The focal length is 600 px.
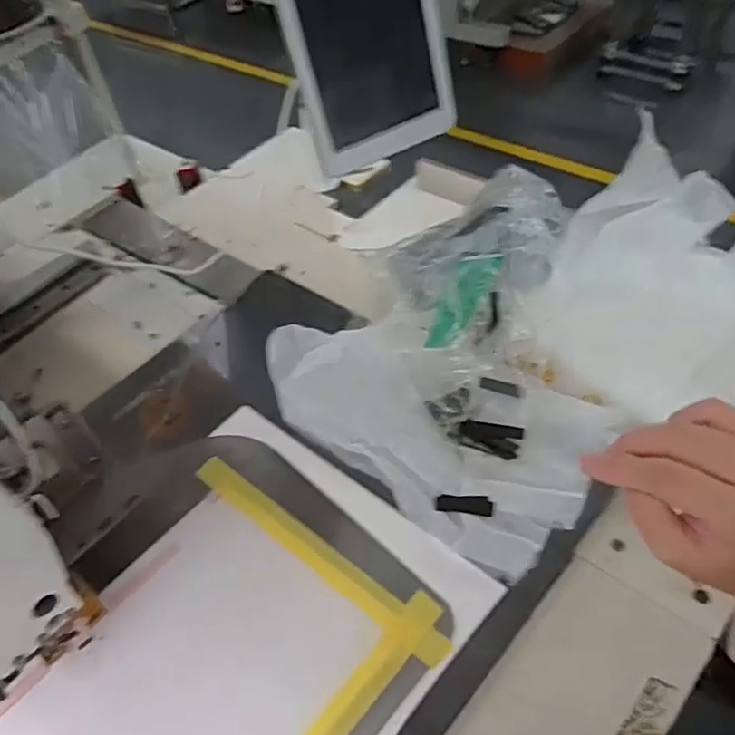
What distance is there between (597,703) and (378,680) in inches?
6.12

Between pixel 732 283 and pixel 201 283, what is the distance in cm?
54.1

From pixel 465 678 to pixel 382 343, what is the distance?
28.6 cm

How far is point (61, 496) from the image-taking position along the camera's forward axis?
455 millimetres

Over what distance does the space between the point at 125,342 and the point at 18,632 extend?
1.291 ft

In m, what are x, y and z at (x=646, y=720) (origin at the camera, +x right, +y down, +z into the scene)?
(0.193, 0.244, 0.392)

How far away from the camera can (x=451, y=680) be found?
15.80 inches

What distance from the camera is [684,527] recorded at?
299mm

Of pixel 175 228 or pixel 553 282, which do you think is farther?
pixel 175 228

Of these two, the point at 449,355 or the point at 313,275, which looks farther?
the point at 313,275

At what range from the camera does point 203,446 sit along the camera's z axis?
22.40 inches

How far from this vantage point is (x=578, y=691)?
40.7cm

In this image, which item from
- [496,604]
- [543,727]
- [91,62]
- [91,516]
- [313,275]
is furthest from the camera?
[91,62]

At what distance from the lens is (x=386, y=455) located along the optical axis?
52.0 centimetres

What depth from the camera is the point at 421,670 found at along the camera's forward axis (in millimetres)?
401

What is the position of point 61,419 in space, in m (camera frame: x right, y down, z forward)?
(-0.239, 0.042, 0.456)

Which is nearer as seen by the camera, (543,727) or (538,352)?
(543,727)

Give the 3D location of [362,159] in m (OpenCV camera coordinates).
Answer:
(-0.008, -0.203, 0.652)

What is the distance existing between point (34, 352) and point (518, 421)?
1.655 feet

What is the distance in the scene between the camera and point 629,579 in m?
0.460

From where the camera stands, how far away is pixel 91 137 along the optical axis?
1017 mm

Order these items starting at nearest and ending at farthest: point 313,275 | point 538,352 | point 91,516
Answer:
point 91,516 < point 538,352 < point 313,275

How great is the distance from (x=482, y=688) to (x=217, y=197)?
734 millimetres
